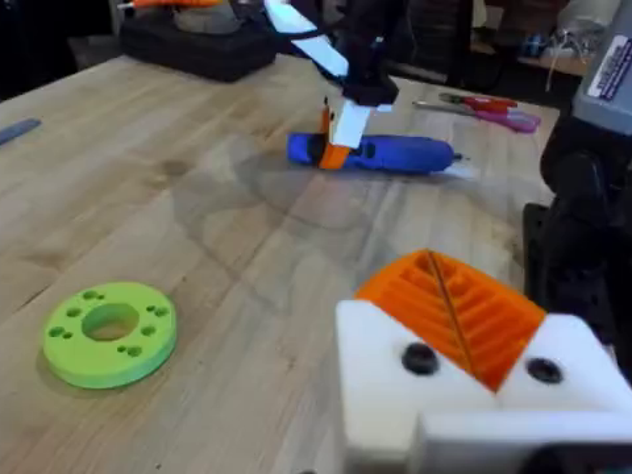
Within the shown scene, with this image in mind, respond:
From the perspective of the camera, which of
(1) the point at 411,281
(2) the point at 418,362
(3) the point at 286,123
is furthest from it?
(3) the point at 286,123

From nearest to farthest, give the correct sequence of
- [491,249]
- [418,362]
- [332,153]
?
[418,362], [491,249], [332,153]

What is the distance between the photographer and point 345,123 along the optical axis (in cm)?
52.3

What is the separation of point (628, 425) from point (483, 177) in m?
0.573

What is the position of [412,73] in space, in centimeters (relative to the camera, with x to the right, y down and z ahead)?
(35.0, -59.3, 174.2)

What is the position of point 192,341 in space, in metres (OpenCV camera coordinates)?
(-0.092, 0.078, 0.357)

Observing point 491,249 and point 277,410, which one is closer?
point 277,410

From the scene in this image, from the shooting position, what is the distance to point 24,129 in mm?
596

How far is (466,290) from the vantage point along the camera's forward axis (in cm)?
14.8

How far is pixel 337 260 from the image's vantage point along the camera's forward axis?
45.4 centimetres

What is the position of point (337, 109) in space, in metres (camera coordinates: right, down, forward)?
(0.024, -0.140, 0.529)

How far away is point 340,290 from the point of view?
420 mm

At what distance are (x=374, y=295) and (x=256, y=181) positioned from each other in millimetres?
431

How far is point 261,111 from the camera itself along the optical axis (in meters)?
0.726

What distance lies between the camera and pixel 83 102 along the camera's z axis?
0.687 m

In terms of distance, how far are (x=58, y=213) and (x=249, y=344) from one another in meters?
0.251

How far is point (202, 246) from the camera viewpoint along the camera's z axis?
448 mm

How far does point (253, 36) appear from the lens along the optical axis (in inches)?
32.79

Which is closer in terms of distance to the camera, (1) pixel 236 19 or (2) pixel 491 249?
(2) pixel 491 249

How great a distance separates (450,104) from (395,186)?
1.053 feet

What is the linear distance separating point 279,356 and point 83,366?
132 mm

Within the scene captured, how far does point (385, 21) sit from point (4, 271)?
417mm
